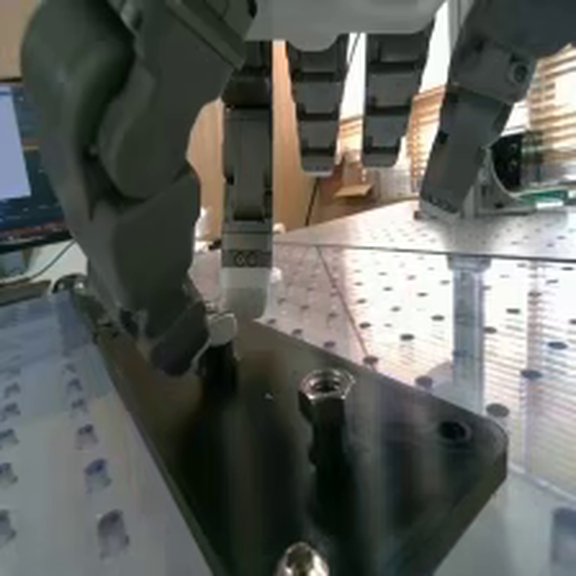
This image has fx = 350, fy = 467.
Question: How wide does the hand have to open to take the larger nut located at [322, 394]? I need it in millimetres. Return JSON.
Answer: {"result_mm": 11}

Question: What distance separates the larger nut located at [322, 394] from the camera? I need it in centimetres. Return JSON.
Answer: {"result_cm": 8.3}

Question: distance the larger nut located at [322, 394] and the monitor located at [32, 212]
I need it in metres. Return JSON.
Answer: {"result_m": 1.062}

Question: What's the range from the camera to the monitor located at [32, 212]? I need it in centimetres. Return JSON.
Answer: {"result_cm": 89.1}

